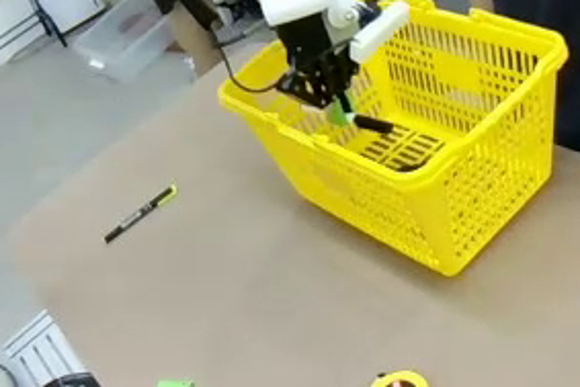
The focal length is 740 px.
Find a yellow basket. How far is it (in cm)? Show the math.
Position in the image: (464, 84)
Edges: (338, 218), (450, 13)
Size in the image = sqrt((450 - 338)^2 + (218 - 13)^2) = 234 px
Real size ≈ 27.6 cm
Depth = focal length * real size / size in the image = 740 * 27.6 / 234 = 87.3 cm
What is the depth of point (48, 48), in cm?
406.5
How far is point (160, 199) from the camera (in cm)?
107.0
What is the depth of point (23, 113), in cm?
350.9
